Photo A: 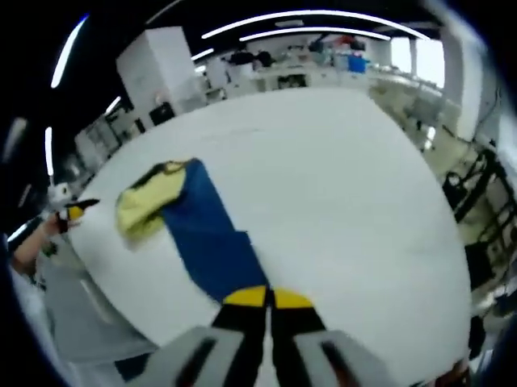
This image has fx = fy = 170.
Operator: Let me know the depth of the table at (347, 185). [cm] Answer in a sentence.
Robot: The camera sees the table at (347, 185) at a depth of 26.8 centimetres.
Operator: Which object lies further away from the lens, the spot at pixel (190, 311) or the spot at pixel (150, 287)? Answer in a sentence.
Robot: From the camera's viewpoint, the farther of the spot at pixel (190, 311) and the spot at pixel (150, 287) is the spot at pixel (150, 287).
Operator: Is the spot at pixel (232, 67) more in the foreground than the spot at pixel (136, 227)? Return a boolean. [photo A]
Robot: False
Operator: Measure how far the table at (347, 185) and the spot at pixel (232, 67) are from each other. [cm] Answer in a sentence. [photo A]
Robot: The 3D distance between the table at (347, 185) and the spot at pixel (232, 67) comes to 251.6 centimetres.
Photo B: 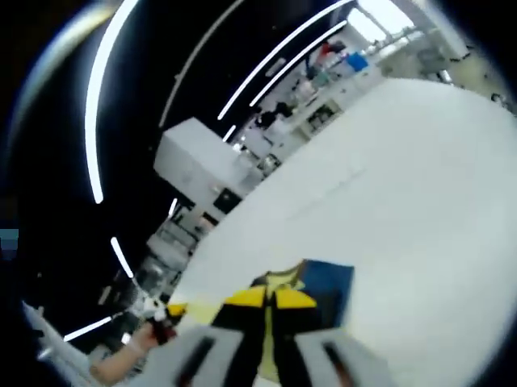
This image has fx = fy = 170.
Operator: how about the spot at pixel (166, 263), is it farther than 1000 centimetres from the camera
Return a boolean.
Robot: False
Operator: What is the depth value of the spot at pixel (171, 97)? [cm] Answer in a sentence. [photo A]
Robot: Judging by eye, the spot at pixel (171, 97) is 198.9 centimetres from the camera.
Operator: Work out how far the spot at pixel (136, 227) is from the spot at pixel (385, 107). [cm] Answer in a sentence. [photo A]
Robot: In the real scene, the spot at pixel (136, 227) and the spot at pixel (385, 107) are separated by 331.4 centimetres, point to point.
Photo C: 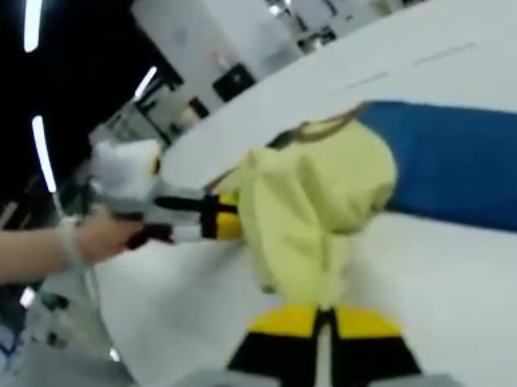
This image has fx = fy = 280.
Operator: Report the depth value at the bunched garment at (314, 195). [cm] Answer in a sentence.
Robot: The camera sees the bunched garment at (314, 195) at a depth of 21.2 centimetres.
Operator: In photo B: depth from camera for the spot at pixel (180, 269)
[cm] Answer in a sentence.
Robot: The camera sees the spot at pixel (180, 269) at a depth of 531.4 centimetres.
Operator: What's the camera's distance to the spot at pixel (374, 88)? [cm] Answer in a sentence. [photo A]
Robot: The spot at pixel (374, 88) lies at roughly 179.3 centimetres from the camera.
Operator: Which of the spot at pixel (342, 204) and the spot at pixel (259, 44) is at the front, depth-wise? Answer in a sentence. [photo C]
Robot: From the camera's viewpoint, the closer of the spot at pixel (342, 204) and the spot at pixel (259, 44) is the spot at pixel (342, 204).
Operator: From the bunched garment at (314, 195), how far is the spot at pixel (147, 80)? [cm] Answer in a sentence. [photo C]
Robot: The distance from the bunched garment at (314, 195) to the spot at pixel (147, 80) is 639.0 centimetres.
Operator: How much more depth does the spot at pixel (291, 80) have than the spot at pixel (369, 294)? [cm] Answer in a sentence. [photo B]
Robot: The additional distance from the camera to the spot at pixel (291, 80), beyond the spot at pixel (369, 294), is 492.8 centimetres.
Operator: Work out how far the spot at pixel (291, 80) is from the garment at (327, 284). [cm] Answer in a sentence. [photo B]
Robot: In the real scene, the spot at pixel (291, 80) and the garment at (327, 284) are separated by 705.6 centimetres, point to point.
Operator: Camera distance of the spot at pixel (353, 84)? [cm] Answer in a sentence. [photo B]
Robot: From where the picture was taken, the spot at pixel (353, 84) is about 146.5 centimetres away.
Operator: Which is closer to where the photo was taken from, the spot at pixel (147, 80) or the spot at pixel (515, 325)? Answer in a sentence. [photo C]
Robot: When the spot at pixel (147, 80) and the spot at pixel (515, 325) are compared by distance to the camera, the closer is the spot at pixel (515, 325).
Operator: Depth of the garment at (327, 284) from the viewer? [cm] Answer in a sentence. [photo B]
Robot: The distance from the camera to the garment at (327, 284) is 23.8 centimetres.
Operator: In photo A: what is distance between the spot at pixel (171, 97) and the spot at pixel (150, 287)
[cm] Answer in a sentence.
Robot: The spot at pixel (150, 287) lies at a distance from the spot at pixel (171, 97) of about 296.1 centimetres.
